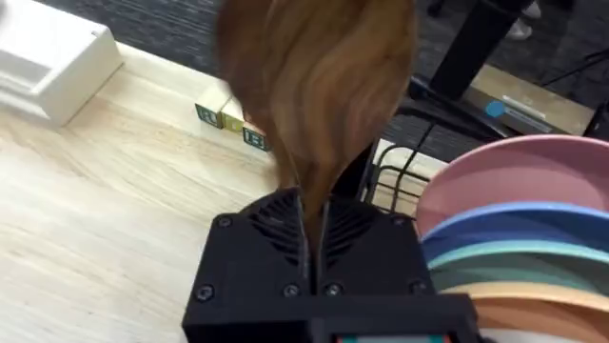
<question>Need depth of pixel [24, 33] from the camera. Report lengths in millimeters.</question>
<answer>about 371 mm</answer>
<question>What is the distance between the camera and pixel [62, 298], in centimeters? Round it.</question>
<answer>about 30 cm</answer>
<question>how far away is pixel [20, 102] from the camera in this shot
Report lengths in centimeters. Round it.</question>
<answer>about 37 cm</answer>
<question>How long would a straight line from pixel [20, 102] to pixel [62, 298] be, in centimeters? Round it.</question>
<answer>about 22 cm</answer>
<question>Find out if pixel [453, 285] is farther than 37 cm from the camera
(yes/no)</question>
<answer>no</answer>
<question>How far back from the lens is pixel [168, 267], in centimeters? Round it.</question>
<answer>about 32 cm</answer>
